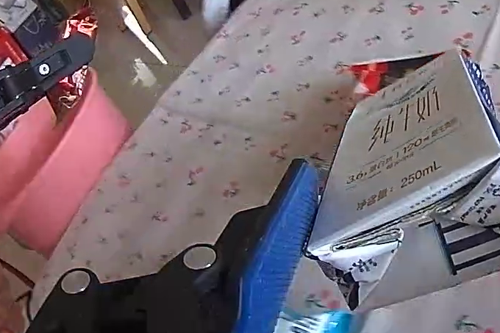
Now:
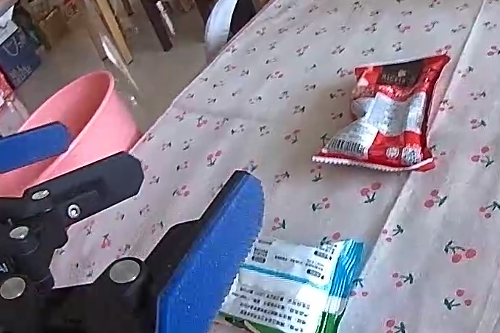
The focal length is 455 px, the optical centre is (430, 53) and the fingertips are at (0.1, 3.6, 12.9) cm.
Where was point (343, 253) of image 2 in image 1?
[328, 329]
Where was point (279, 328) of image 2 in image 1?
out of view
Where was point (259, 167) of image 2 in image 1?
[241, 192]
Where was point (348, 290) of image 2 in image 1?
out of view
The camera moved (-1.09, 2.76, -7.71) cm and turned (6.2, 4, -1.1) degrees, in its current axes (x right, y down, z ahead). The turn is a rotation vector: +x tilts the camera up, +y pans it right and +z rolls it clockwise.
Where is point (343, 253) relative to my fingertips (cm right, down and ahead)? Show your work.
Same point in image 1: (328, 329)
Lens distortion: too large to triangulate
Depth by eye ≈ 22.8 cm
Right of the camera ≈ -4.7 cm
Down from the camera ≈ 10.9 cm
From the fingertips = (right, down, depth) - fingertips = (-4.7, 10.9, 22.8) - (0.1, 3.6, 12.9) = (-4.8, 7.3, 9.9) cm
Would the fingertips close on that exact spot? no
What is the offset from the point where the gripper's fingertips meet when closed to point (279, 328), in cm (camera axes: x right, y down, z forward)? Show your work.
Same point in image 1: out of view, so can't triangulate
Depth by eye ≈ 19.0 cm
Right of the camera ≈ -7.7 cm
Down from the camera ≈ 13.9 cm
From the fingertips = (right, down, depth) - fingertips = (-7.7, 13.9, 19.0) - (0.1, 3.6, 12.9) = (-7.8, 10.3, 6.1) cm
Would the fingertips close on that exact spot? no
